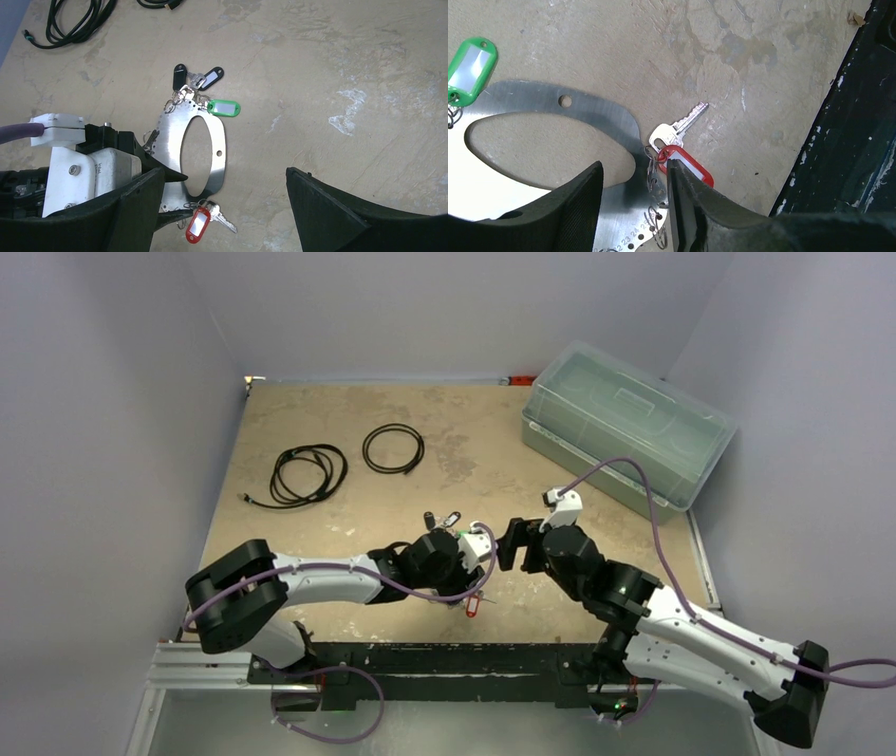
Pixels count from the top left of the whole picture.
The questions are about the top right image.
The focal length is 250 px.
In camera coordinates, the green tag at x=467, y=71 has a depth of 17 centimetres.
